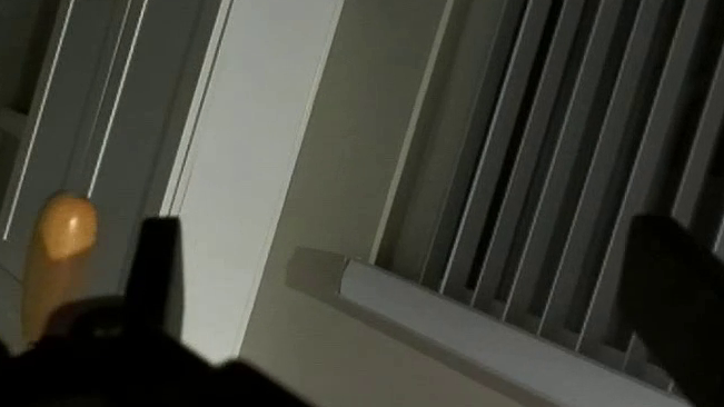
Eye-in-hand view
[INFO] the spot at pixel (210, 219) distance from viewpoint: 1.92 m.
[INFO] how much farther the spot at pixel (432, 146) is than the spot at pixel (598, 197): 0.28 m.
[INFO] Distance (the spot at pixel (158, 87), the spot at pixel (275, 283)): 0.56 m.
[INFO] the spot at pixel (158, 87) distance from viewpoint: 1.95 m.
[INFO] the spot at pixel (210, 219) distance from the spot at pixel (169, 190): 0.14 m.
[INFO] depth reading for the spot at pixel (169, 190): 1.83 m.
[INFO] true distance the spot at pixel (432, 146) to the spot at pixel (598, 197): 0.40 m.
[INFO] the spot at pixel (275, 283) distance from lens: 2.02 m.
